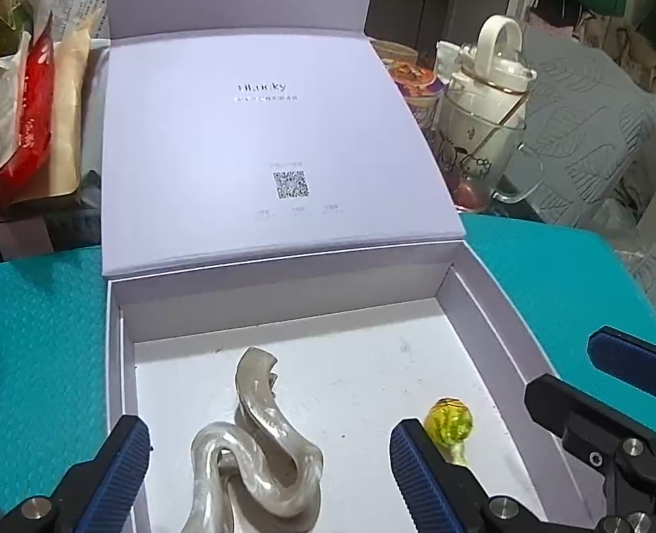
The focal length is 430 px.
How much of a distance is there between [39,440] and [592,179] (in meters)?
0.752

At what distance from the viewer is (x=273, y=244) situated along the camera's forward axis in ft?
0.754

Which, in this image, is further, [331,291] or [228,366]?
[331,291]

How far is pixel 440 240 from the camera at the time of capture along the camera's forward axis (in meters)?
0.265

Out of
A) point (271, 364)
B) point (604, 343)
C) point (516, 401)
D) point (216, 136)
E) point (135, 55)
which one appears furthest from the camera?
point (135, 55)

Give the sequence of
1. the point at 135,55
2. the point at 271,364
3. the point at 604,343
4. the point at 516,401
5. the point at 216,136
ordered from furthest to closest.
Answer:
the point at 135,55 → the point at 216,136 → the point at 516,401 → the point at 271,364 → the point at 604,343

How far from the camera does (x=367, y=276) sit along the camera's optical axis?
263 mm

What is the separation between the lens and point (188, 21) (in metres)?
0.295

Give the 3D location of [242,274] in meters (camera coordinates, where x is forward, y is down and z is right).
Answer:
(0.227, 0.004, -0.047)

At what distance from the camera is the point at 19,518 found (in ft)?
0.182

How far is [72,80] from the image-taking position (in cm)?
24.4

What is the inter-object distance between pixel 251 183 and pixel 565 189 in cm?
59.1

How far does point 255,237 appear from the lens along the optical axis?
0.749 feet

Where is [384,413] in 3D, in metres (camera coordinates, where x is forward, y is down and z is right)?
(0.231, 0.083, 0.034)

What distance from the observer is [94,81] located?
0.273 meters

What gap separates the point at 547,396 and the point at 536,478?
12.3 centimetres

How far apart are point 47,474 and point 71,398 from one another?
0.158 feet

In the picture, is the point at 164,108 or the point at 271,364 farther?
the point at 164,108

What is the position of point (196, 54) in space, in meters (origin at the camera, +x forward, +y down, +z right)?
(0.286, -0.165, -0.094)

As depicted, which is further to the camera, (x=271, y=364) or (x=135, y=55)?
(x=135, y=55)

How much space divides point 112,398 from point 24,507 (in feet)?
0.345

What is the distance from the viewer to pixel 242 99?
273mm

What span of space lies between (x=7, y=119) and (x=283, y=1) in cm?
23.7
